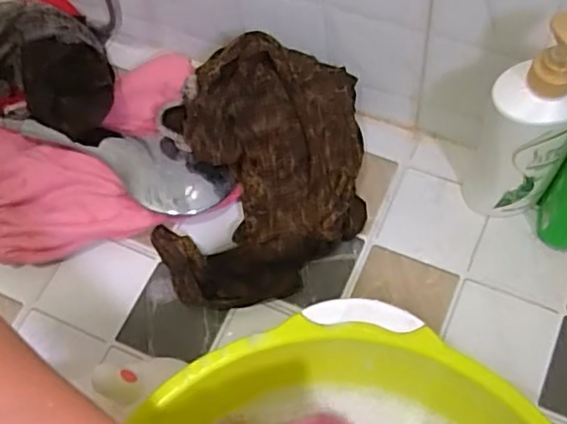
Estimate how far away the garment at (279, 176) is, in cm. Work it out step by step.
Edges: (256, 31), (256, 305)
Physical span ≈ 27.4 cm
Apparent span = 305 − 31 = 274 px
Focal length ≈ 610 px
Depth = focal length × physical span ÷ apparent span = 610 × 27.4 ÷ 274 = 61.0 cm
